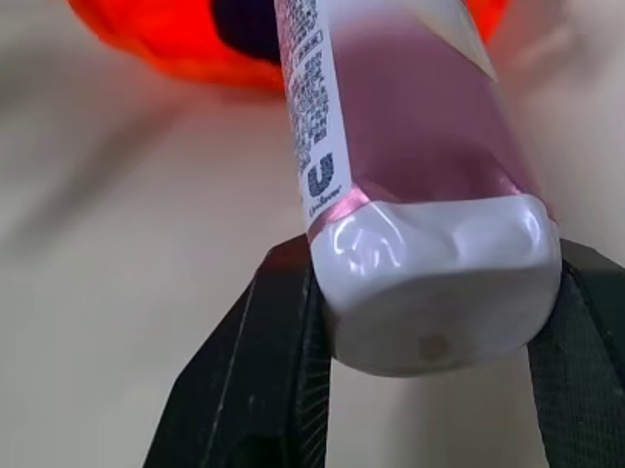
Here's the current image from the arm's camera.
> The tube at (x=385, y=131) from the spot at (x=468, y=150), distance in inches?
Estimated: 0.4 in.
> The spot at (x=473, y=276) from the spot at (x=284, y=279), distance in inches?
Estimated: 0.9 in.
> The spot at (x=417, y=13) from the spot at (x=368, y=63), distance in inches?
Estimated: 0.6 in.
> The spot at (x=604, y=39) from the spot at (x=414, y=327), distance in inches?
Estimated: 5.7 in.
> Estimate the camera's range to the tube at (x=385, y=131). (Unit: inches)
Its depth is about 3.1 in.
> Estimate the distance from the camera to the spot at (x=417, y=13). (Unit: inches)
I'd estimate 3.8 in.
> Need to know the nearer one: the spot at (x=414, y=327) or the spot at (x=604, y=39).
That would be the spot at (x=414, y=327).
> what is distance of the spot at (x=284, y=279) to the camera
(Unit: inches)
Estimated at 3.0 in.
